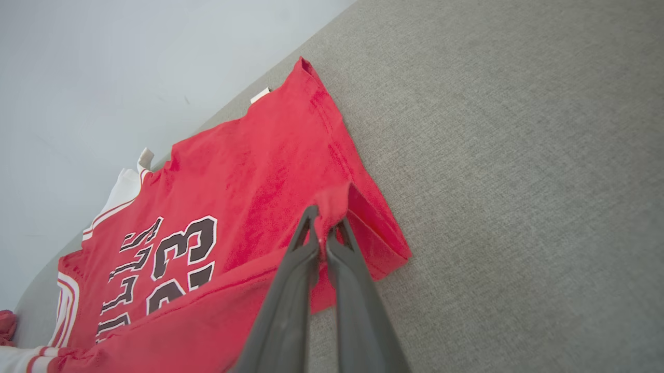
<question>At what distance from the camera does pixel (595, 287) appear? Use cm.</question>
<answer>roughly 10.3 cm</answer>
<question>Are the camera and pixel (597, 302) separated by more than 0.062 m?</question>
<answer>yep</answer>
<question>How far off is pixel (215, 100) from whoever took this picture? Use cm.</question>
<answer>roughly 52.5 cm</answer>
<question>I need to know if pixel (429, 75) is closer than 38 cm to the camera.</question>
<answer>yep</answer>
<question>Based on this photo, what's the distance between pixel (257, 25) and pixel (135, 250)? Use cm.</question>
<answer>roughly 41.3 cm</answer>
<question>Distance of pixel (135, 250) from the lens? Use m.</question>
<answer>roughly 0.256 m</answer>
